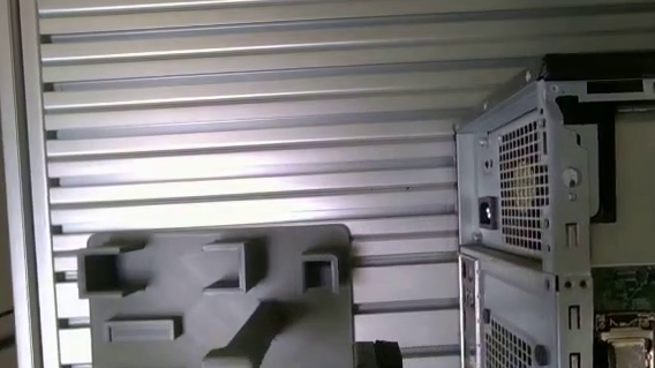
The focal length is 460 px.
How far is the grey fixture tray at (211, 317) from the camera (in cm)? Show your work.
Physical size ≈ 21.6 cm
Edge pixels: (92, 345), (351, 336)
Size in the image = √((351 − 92)² + (345 − 336)²) = 259 px
Depth = focal length × physical size ÷ size in the image = 460 × 21.6 ÷ 259 = 38.4 cm
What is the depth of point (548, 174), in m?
0.21
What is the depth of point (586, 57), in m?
0.21
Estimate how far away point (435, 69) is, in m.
0.37
